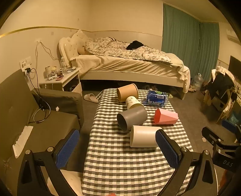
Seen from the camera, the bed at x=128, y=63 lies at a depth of 119.4 cm.
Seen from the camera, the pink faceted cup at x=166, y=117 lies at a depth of 32.7 cm.
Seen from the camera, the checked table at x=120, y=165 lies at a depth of 22.9 cm.
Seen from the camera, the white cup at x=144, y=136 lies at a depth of 24.9 cm.
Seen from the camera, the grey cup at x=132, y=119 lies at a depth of 30.9 cm.
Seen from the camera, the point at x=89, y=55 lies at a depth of 124.4 cm.
